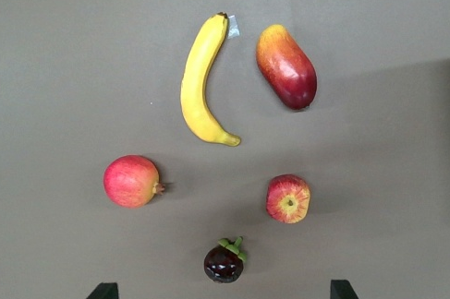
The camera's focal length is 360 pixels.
**Vertically in the frame, which direction is the oval fruit near (286, 67) from the apple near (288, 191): down or up?
A) up
B) down**
A

**To come in line with the stationary gripper, must the apple move to the left?
A) Yes
B) No**
A

**On the image's horizontal axis, does the banana fall left or right of the apple?
A) left
B) right**
A

**Does pushing the gripper 10 inches ahead make its fingertips overshoot the banana?
A) Yes
B) No**
B

**Moving the oval fruit near (286, 67) toward the banana: is that a move to the left or to the right in this view?
A) right
B) left**
B

**In this view, is the dark purple fruit near (225, 260) located to the right of the fingertips?
A) No
B) Yes**
A

**As seen in this image, should the gripper go down or up to get clear of the banana?
A) up
B) down**
B

